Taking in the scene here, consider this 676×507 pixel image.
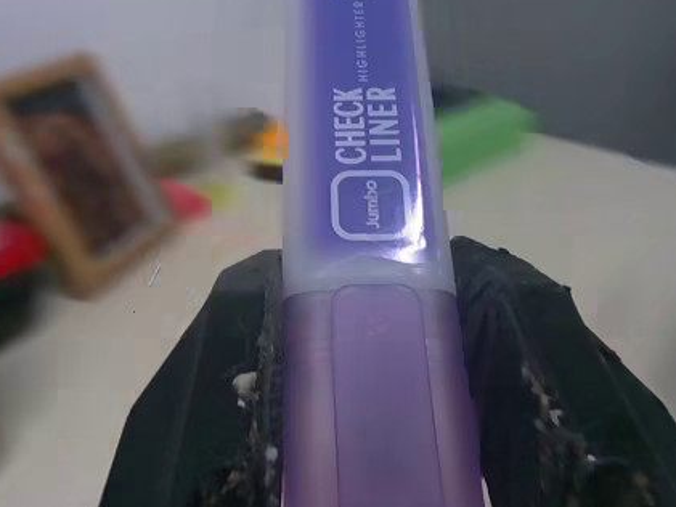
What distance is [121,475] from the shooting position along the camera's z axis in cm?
6.1

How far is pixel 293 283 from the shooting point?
3.58 inches

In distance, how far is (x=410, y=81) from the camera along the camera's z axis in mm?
109

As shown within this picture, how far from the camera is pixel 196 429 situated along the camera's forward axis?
2.47 inches

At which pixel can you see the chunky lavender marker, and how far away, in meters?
[368,228], 0.095 meters

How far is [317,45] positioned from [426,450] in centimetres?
7.0

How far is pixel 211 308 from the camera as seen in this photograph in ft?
0.263

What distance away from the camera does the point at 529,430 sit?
69mm

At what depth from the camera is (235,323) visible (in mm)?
76

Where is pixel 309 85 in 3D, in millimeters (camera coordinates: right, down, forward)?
(-5, -29, 108)

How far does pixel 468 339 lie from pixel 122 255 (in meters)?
0.506

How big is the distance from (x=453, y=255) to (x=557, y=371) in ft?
0.103

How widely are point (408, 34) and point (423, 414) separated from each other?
0.068 metres

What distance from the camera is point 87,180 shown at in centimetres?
54.5

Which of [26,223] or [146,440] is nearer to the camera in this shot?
[146,440]

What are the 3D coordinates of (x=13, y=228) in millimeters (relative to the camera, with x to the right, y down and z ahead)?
(-251, -19, 488)

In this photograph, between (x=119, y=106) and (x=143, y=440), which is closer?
(x=143, y=440)

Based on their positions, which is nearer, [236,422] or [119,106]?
[236,422]
